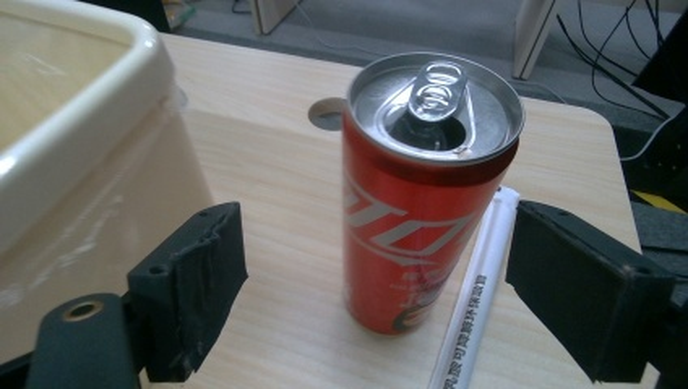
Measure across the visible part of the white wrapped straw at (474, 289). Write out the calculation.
Real size ≈ 2.0 cm
Opposite edges: (461, 286), (493, 295)
Size in pixels = √((493 - 461)² + (295 - 286)²) = 33 px
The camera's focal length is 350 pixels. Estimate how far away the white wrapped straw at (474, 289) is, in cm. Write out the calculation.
Distance from the camera = focal length × real size / size in pixels = 350 × 2.0 / 33 = 21.2 cm
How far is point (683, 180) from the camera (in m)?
1.090
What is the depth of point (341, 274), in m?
0.232
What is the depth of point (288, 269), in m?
0.234
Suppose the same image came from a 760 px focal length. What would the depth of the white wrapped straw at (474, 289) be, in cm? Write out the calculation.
Distance from the camera = focal length × real size / size in pixels = 760 × 2.0 / 33 = 46.1 cm
